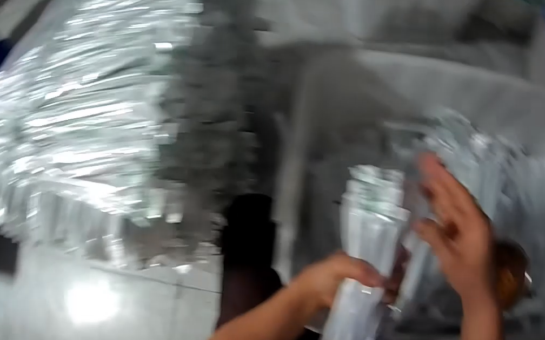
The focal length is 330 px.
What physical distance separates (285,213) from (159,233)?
0.197 meters

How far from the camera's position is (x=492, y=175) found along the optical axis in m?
0.577

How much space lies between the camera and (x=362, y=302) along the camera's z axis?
1.006ft

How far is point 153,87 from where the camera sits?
35.1 centimetres

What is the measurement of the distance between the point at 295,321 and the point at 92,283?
2.859ft

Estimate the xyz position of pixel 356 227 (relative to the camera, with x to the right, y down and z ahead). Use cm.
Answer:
(8.0, 5.4, 30.7)

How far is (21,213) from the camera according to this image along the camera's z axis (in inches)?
17.06

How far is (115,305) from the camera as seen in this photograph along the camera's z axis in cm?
87.7

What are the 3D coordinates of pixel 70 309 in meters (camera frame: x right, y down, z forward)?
(-0.676, 0.447, 0.886)

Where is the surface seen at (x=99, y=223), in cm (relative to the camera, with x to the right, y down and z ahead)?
(-21.3, 6.1, 36.7)

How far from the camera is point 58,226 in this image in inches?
15.12

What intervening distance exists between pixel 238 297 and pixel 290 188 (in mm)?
188

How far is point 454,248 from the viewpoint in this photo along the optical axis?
26.2 cm

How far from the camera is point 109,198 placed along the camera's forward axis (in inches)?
13.24

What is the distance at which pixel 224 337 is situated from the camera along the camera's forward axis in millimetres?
311
